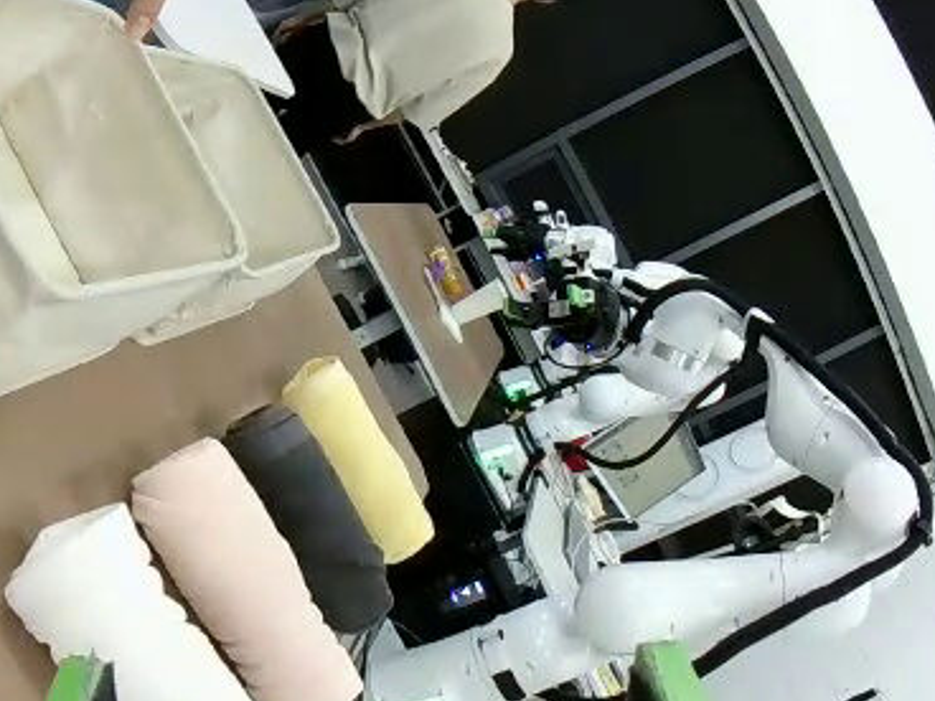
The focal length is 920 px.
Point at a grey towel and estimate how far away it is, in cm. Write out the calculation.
Position in the image: (270, 443)
Opposite edges: (255, 413), (374, 623)
Apparent size = sqrt((374 - 255)^2 + (623 - 413)^2) = 241 px
Real size: about 20.1 cm
Distance from the camera = focal length * real size / apparent size = 920 * 20.1 / 241 = 76.7 cm
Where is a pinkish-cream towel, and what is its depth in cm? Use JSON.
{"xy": [229, 562], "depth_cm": 59.6}
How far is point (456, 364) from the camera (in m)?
2.309
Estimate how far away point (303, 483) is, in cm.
73.8
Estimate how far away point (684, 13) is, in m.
4.109
